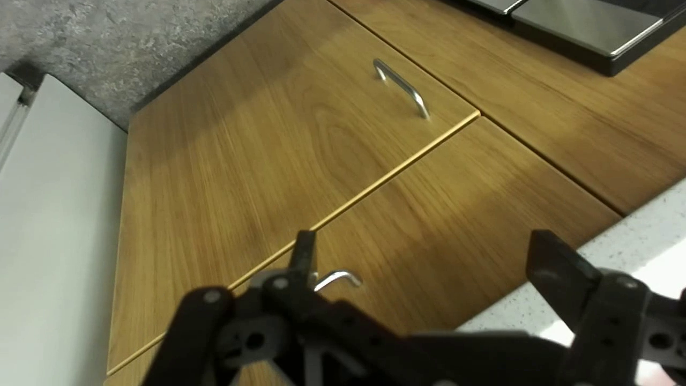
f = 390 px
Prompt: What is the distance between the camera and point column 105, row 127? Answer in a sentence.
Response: It's roughly 84.3 centimetres from the lens.

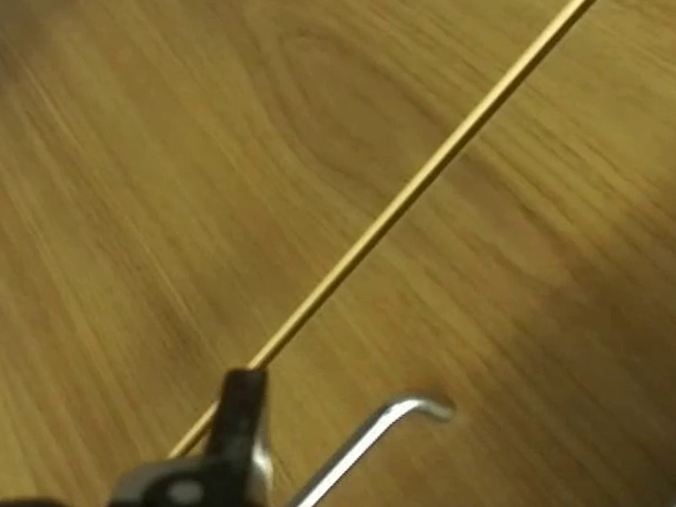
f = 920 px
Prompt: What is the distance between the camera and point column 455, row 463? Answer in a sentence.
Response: It's roughly 31.2 centimetres from the lens.

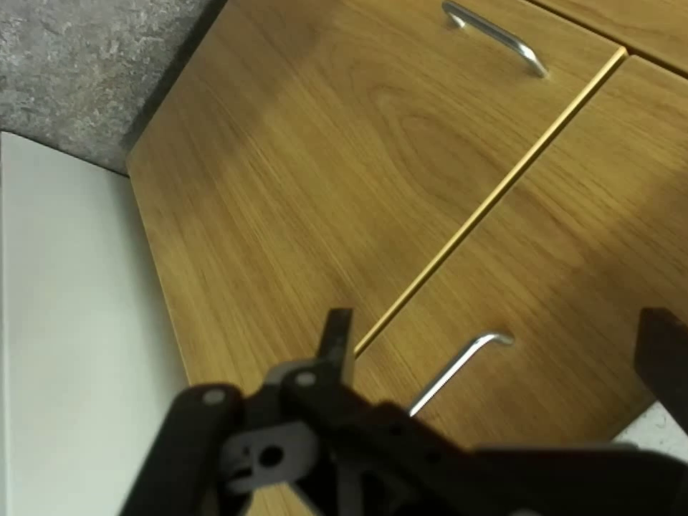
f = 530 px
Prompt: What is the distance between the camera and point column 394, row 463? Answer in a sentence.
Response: It's roughly 8.3 centimetres from the lens.

